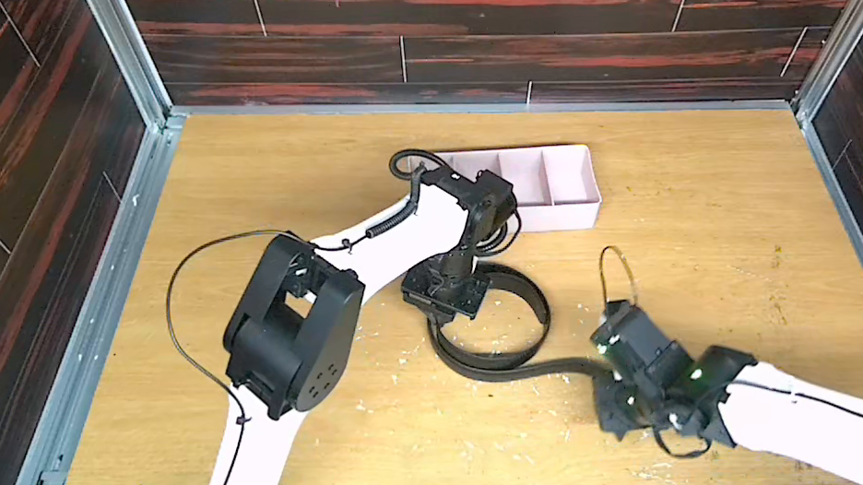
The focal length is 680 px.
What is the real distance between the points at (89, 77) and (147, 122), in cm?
18.6
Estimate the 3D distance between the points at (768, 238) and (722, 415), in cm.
53.7
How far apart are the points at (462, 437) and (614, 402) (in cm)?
20.5
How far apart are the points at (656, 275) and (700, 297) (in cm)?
7.0
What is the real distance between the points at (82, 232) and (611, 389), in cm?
80.0
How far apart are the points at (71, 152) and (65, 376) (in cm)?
32.1
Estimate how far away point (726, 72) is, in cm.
118.5
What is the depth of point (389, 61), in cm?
116.1
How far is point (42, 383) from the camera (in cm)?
92.1
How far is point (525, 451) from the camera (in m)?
0.852
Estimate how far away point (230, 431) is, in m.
0.600
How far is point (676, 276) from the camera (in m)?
1.017
